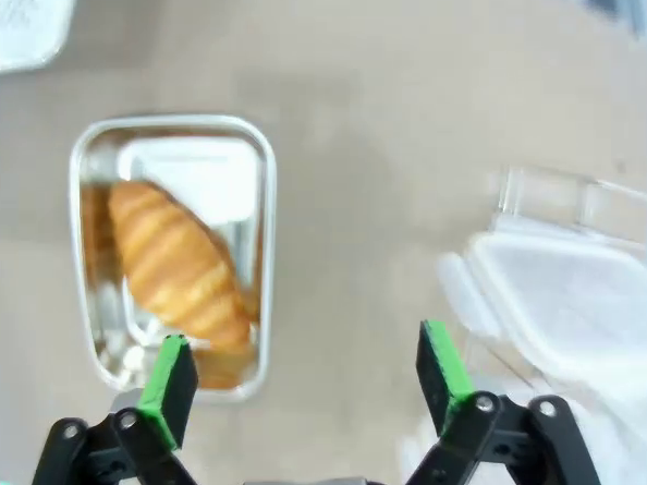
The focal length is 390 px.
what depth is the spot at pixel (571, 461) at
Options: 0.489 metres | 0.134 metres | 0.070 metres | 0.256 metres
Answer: 0.070 metres
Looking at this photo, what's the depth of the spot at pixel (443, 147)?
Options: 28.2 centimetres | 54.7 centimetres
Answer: 28.2 centimetres
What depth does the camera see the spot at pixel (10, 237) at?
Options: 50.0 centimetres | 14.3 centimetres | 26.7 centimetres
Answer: 26.7 centimetres
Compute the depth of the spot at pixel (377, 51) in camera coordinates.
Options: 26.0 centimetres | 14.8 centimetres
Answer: 26.0 centimetres
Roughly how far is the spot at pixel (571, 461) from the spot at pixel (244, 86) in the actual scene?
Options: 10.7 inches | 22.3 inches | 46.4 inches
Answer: 10.7 inches
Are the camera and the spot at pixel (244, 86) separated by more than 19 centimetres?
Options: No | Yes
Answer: Yes
